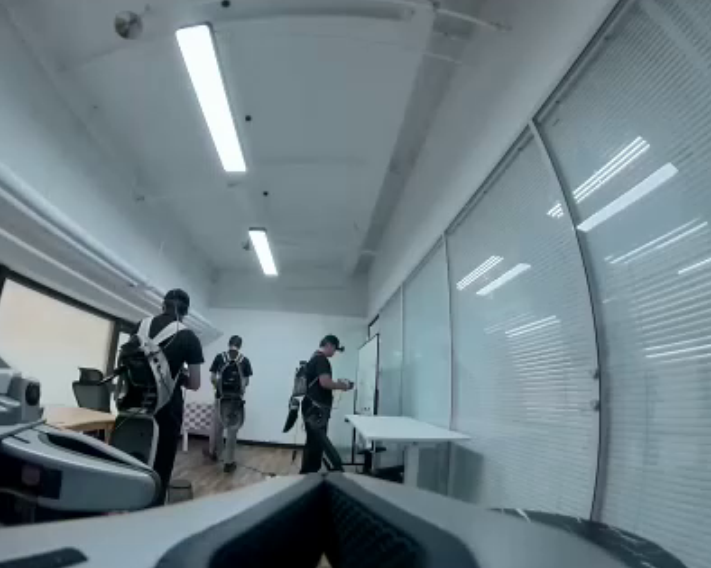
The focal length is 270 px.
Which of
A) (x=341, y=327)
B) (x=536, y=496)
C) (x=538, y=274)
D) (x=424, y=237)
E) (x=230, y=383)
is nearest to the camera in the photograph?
(x=536, y=496)

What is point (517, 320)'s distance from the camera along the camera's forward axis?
1239mm

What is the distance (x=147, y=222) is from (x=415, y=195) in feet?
10.888

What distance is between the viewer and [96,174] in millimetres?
1984

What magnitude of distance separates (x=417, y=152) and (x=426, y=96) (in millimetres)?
691

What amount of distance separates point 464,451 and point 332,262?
429.2 centimetres

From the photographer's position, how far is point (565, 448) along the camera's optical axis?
30.05 inches

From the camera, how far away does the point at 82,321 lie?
2271mm

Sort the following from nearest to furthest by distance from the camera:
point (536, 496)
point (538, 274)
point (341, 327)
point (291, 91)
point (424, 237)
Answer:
point (536, 496), point (538, 274), point (291, 91), point (424, 237), point (341, 327)

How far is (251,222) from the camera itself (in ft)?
12.566

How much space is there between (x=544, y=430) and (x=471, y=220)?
1345mm

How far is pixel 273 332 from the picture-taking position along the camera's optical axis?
16.455ft

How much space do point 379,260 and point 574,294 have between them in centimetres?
378.3

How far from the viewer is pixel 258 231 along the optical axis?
316.0 cm

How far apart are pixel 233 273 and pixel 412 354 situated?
168.00 inches

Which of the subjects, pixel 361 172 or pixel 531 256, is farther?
pixel 361 172

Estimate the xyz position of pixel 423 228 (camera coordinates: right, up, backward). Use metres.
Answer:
(0.674, 0.566, -2.729)

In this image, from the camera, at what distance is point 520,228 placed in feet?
4.231

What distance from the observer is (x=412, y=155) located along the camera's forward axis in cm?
300.1

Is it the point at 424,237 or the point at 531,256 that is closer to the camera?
the point at 531,256

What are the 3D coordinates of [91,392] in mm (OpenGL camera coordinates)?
(-2682, -975, -1840)

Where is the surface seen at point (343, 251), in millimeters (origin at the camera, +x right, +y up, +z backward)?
(-204, 586, -4890)

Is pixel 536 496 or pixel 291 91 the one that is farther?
pixel 291 91
